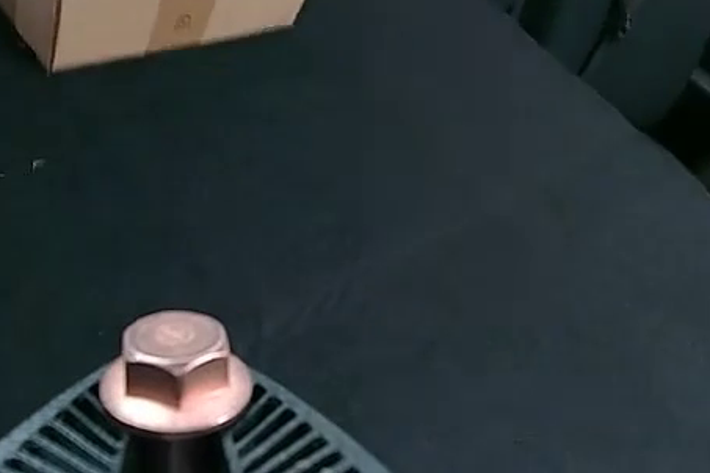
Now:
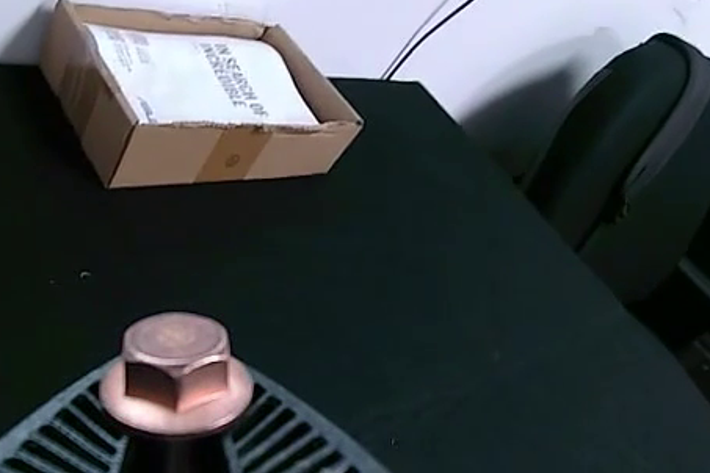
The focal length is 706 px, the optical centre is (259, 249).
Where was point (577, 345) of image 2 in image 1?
[577, 169]
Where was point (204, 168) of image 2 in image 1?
[153, 34]
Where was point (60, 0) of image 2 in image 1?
out of view
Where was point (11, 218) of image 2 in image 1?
out of view
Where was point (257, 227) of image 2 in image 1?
[220, 92]
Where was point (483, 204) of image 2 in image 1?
[468, 36]
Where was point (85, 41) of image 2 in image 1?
out of view
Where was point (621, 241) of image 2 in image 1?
[626, 59]
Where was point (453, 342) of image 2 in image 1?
[442, 183]
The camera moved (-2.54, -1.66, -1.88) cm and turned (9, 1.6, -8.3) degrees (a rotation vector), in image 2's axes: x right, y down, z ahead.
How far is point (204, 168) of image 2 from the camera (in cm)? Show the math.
Match in image 1: (153, 34)
Lens distortion: small
With the camera's turn undone = (153, 34) rotated by (-9, -1.6, 8.3) degrees = (160, 136)
Shift in x = 160 − 204 = -44 px
Pixels from centre = 160 − 259 = -99 px
Depth = (focal length × move right − pixels from centre × move ahead) / shift = (706 × (-2.54) − (-99) × (-1.88)) / (-44) = (-1793.24 − 186.12) / (-44) = -1979.36 / (-44) = 45.0 cm
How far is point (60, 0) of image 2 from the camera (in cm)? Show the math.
Match in image 1: out of view, so can't triangulate
Depth ≈ 43.1 cm
